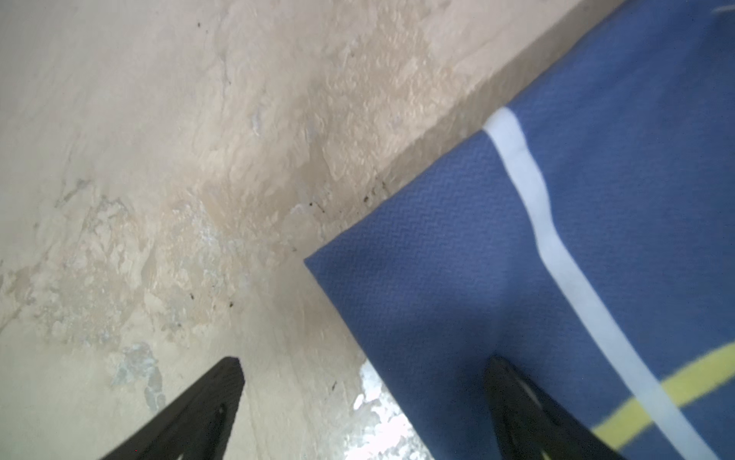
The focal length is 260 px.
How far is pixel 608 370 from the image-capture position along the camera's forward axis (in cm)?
8.3

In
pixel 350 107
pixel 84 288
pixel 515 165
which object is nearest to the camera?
pixel 515 165

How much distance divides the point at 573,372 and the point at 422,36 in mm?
127

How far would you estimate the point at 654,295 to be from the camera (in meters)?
0.080

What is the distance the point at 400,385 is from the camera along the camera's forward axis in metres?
0.091

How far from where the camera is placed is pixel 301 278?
0.379 ft

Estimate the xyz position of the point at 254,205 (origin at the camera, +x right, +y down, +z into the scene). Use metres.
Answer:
(-0.051, -0.010, 0.120)

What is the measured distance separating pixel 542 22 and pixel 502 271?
0.285 feet

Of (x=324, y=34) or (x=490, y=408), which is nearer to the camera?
(x=490, y=408)

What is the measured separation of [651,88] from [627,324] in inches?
2.69

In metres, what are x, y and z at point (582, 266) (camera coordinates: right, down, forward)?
(0.071, 0.012, 0.084)

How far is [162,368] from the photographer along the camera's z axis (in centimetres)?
13.2

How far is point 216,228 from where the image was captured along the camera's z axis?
4.91 inches

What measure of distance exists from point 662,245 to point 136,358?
227 mm

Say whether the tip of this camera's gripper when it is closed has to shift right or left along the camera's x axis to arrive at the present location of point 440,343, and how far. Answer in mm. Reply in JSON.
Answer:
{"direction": "right", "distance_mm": 26}

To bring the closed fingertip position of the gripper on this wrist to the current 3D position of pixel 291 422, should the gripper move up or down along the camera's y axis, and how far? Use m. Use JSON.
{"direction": "down", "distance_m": 0.032}

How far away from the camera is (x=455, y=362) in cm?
8.9

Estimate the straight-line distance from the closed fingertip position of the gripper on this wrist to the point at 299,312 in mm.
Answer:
39

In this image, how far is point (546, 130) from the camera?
3.08 inches

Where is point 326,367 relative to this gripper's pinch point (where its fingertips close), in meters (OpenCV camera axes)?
(-0.017, 0.006, 0.018)

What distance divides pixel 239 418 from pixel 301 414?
0.033 meters

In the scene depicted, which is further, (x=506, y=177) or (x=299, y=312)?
(x=299, y=312)

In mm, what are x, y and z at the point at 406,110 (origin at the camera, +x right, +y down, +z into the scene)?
(18, -45, 106)

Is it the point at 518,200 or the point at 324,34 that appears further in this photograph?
the point at 324,34

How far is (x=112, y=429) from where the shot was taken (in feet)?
0.455

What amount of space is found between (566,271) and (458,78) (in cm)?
7.6

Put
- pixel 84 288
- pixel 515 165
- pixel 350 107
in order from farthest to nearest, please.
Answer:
1. pixel 84 288
2. pixel 350 107
3. pixel 515 165
